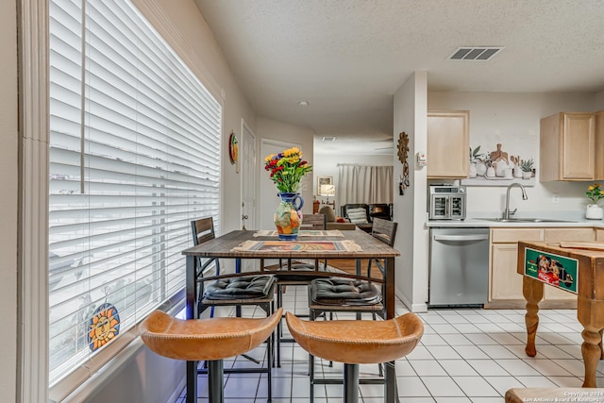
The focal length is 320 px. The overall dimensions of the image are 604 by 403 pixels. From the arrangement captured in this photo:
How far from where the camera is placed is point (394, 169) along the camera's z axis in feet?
12.7

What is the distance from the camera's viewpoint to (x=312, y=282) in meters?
1.84

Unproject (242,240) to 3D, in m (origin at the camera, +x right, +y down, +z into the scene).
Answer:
(-0.35, 0.22, 1.87)

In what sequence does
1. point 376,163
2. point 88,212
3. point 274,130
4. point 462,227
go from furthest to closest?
point 376,163 > point 274,130 > point 462,227 > point 88,212

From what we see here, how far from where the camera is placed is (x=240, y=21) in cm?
228

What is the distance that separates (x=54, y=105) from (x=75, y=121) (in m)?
0.09

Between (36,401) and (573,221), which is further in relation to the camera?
(573,221)

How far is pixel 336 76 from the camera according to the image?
3324mm

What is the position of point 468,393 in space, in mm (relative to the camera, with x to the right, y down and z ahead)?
(952, 1095, 1844)

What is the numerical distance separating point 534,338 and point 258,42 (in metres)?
3.01

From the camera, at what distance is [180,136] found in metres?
1.93

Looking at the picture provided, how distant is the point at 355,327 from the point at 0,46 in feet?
4.35

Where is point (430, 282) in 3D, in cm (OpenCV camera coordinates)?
(128, 81, 321)

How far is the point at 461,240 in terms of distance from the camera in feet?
10.4

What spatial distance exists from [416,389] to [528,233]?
2.18m

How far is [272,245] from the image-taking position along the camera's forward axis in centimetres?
164

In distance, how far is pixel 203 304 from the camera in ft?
5.23

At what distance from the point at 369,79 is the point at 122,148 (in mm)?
2768

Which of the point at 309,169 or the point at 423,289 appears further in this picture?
the point at 423,289

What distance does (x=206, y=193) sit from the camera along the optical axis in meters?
2.50

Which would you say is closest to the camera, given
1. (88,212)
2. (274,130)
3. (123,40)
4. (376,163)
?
(88,212)

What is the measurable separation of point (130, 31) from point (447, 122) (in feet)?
10.1

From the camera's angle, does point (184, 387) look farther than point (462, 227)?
No
